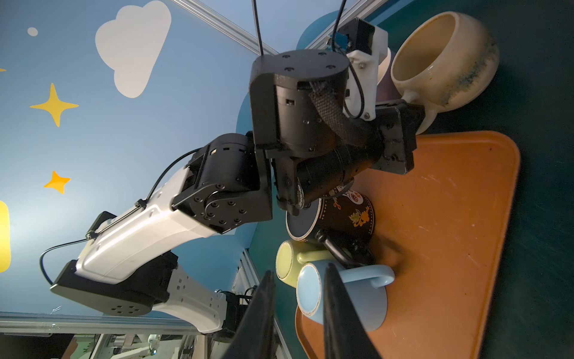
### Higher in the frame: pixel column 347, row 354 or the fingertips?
the fingertips

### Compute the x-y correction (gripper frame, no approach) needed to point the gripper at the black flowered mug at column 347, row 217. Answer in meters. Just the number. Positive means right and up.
[0.090, -0.112]

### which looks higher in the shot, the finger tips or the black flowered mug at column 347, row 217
the black flowered mug at column 347, row 217

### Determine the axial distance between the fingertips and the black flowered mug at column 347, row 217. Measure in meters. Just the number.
0.182

